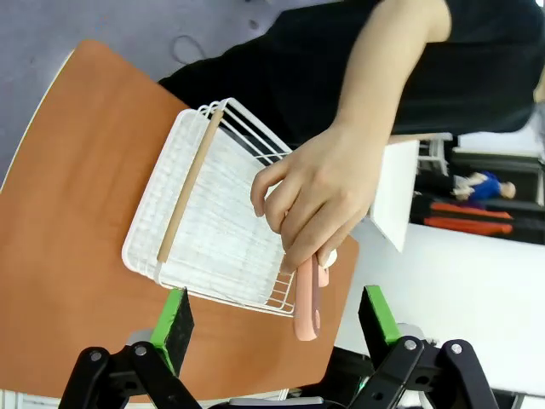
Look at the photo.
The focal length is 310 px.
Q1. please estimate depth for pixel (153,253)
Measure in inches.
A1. The depth is 20.4 inches.

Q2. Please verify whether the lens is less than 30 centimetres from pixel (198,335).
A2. No.

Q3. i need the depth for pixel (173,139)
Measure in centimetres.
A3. That's 52.7 centimetres.

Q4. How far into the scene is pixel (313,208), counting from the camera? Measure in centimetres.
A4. I'd say 28.5 centimetres.

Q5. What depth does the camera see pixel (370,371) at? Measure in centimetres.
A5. That's 174.3 centimetres.

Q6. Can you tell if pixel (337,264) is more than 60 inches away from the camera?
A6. No.

